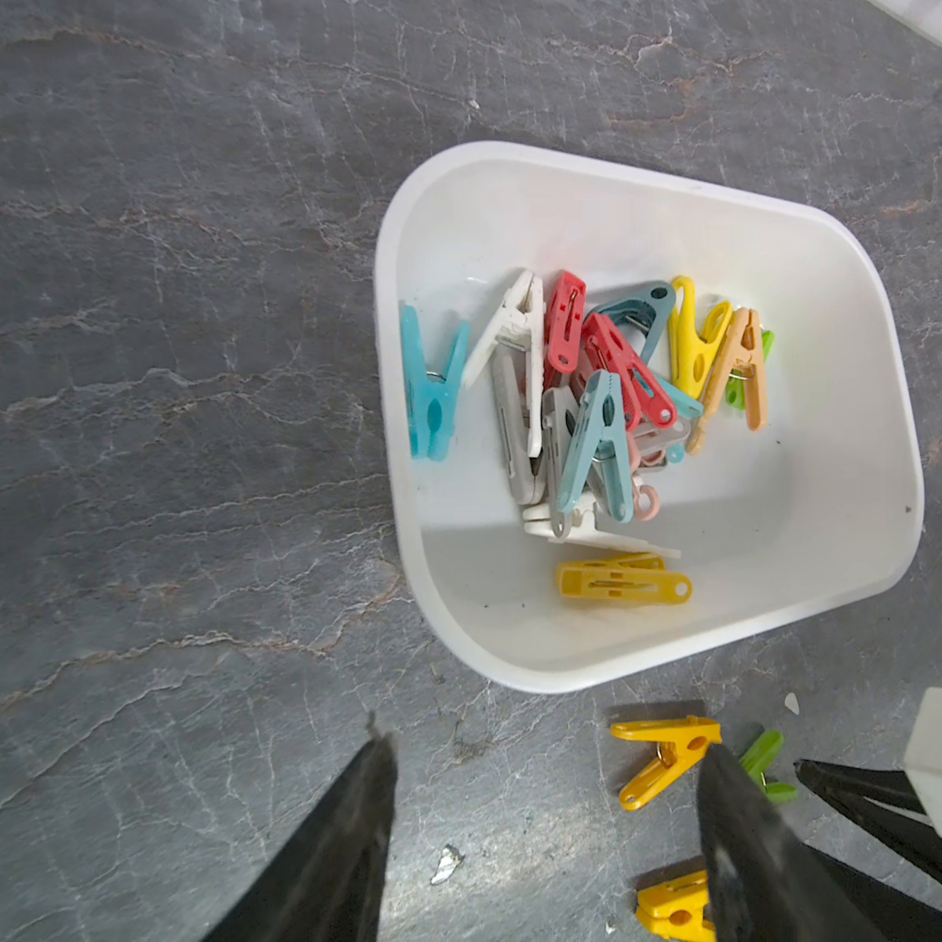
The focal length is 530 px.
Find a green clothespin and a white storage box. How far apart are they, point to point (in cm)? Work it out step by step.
Green clothespin: pixel (767, 335), depth ≈ 29.4 cm
White storage box: pixel (788, 518), depth ≈ 28.5 cm
Gap in the image plane ≈ 9.5 cm
Depth gap = 29.4 - 28.5 = 0.9 cm
Total distance = √(gap in the image plane² + depth gap²) = √(9.5² + 0.9²) = 9.5 cm
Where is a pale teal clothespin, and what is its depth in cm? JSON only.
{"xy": [432, 390], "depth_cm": 20.1}
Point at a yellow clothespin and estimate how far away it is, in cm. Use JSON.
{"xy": [683, 737], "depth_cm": 23.2}
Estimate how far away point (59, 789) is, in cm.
15.1
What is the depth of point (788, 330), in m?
0.287
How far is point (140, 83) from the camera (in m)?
0.184
